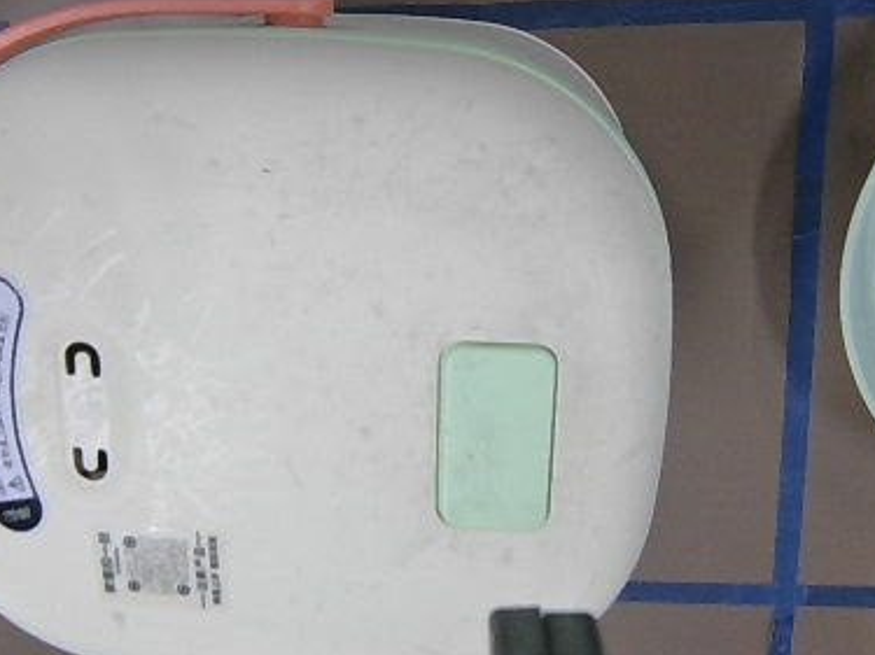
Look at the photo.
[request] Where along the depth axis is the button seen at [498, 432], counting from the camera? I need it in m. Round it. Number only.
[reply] 0.24
